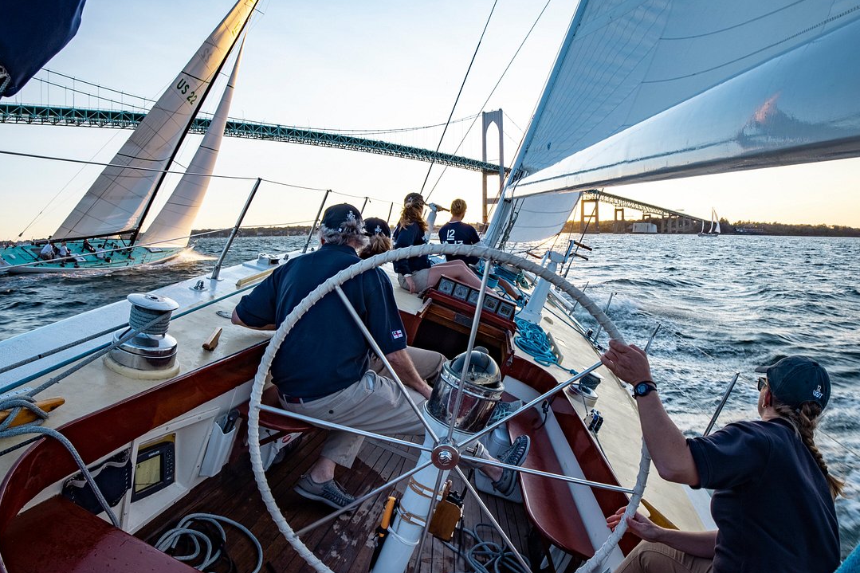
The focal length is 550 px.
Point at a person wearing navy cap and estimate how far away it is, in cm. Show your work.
Position in the image: (343, 355)
Edges: (302, 254), (354, 498)
Size in the image = √((354 − 302)² + (498 − 254)²) = 249 px
True size ≈ 99.0 cm
Depth = focal length × true size ÷ size in the image = 550 × 99.0 ÷ 249 = 218.7 cm
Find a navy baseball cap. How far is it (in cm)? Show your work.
Position in the image: (798, 381)
Edges: (755, 368), (830, 390)
Size in the image = √((830 − 755)² + (390 − 368)²) = 78 px
True size ≈ 22.3 cm
Depth = focal length × true size ÷ size in the image = 550 × 22.3 ÷ 78 = 157.2 cm
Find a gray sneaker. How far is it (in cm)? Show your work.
Position in the image: (512, 460)
Edges: (500, 495), (524, 435)
Size in the image = √((524 − 500)² + (495 − 435)²) = 65 px
True size ≈ 29.3 cm
Depth = focal length × true size ÷ size in the image = 550 × 29.3 ÷ 65 = 247.9 cm
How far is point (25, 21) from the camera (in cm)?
133.4
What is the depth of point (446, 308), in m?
3.708
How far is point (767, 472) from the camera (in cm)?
146.7
